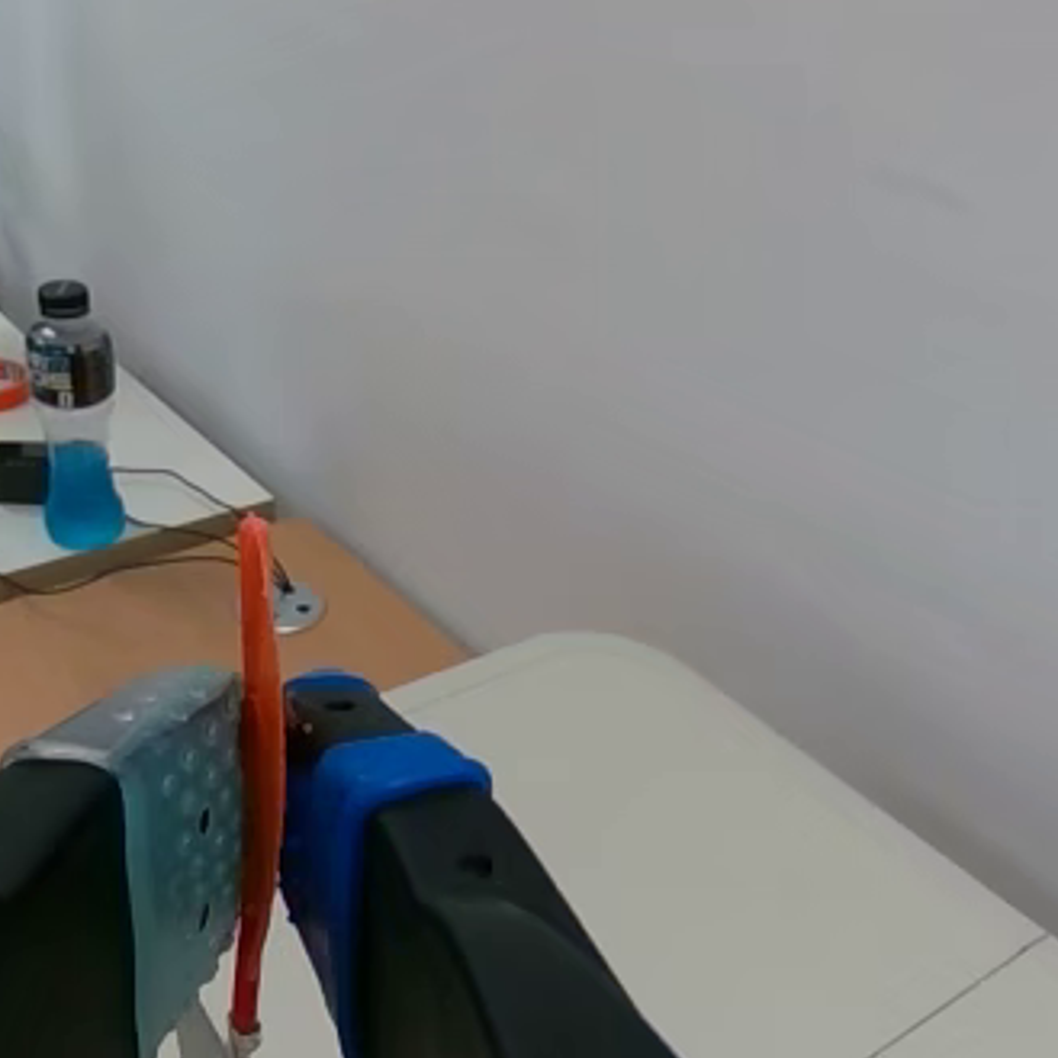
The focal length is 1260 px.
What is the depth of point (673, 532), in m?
0.799
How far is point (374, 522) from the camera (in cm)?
107.2
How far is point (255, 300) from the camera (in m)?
1.111
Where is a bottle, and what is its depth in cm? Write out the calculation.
Position in the image: (65, 345)
Edge pixels: (62, 280), (92, 548)
Apparent span = sqrt((92 - 62)^2 + (548 - 280)^2) = 270 px
Physical span: about 22.7 cm
Depth = focal length * physical span / apparent span = 1260 * 22.7 / 270 = 105.9 cm
